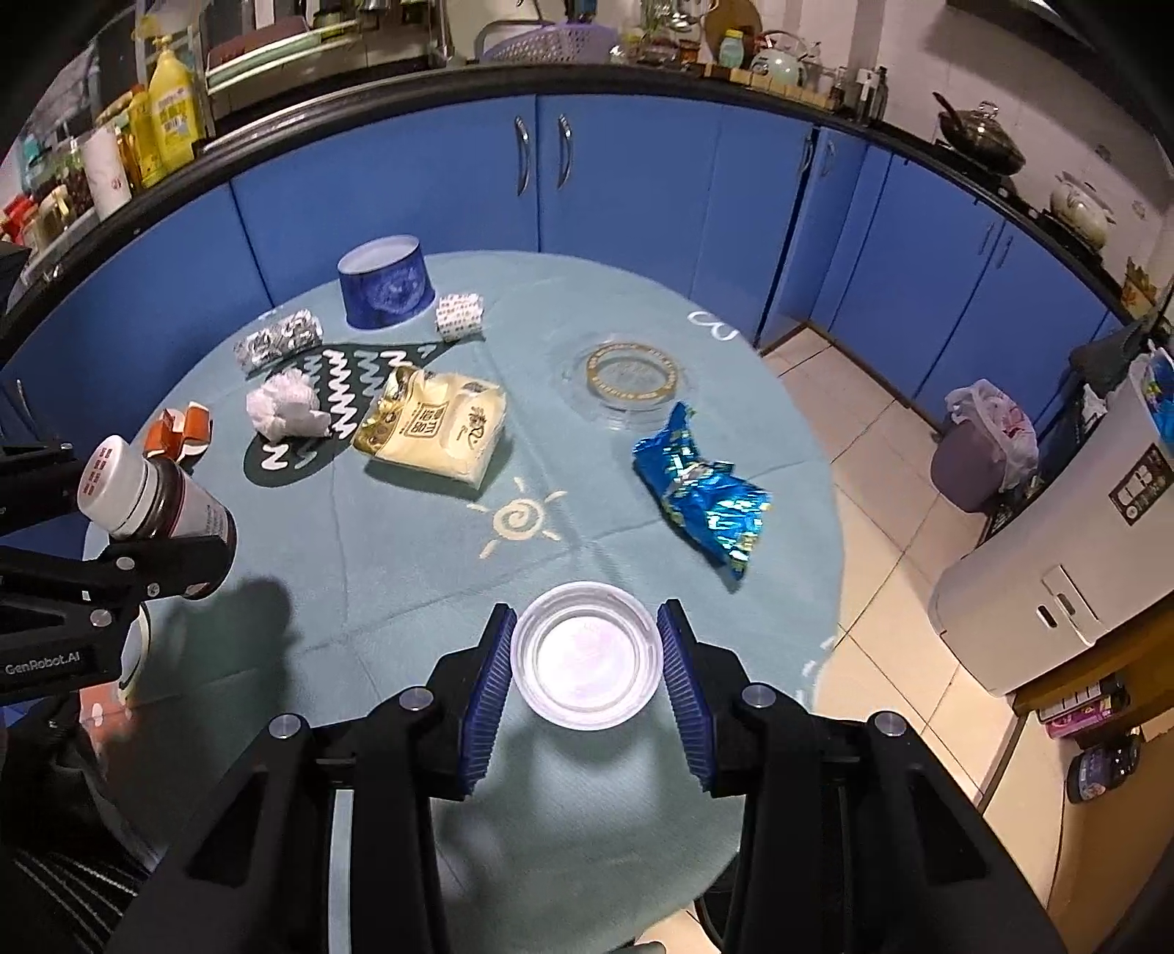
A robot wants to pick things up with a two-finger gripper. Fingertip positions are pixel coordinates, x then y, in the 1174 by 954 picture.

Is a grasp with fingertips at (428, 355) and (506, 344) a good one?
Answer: No

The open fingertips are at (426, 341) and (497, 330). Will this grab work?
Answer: Yes

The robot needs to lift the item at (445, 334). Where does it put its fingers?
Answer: [[426, 330], [498, 320]]

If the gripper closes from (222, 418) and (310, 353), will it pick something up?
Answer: No

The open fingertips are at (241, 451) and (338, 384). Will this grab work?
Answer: Yes

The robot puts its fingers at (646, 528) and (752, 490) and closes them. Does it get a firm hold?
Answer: Yes

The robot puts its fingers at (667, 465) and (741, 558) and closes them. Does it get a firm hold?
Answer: No

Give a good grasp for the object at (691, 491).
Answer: [[673, 576], [786, 510]]

